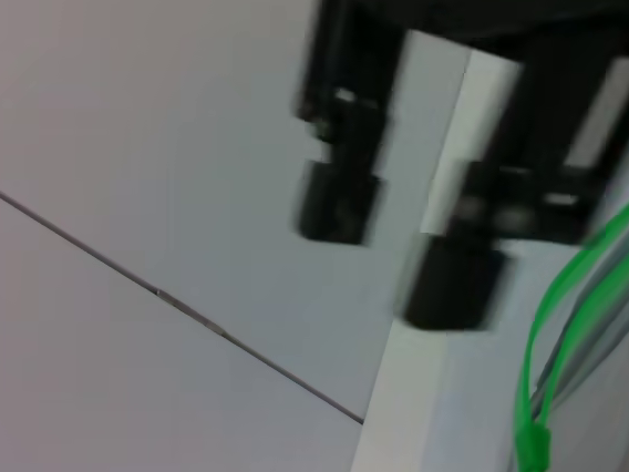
From where the camera stands, is point column 461, row 439 or point column 181, row 28 closer? Reply in plain English.

Comparing how far point column 461, row 439 and point column 181, row 28 are from the camera, the nearer is point column 461, row 439.

Camera-to-point column 205, row 297 range? Reply in plain English.

Point column 205, row 297 is at a depth of 41.2 centimeters.

Estimate the camera's range to point column 43, row 191. Reply in plain English.

From the lens, point column 43, row 191 is about 36.5 centimeters away.

what's the real distance point column 461, row 439 to point column 181, row 28
Reply in plain English.

The Euclidean distance from point column 461, row 439 to point column 181, row 28 measures 31.0 centimeters.

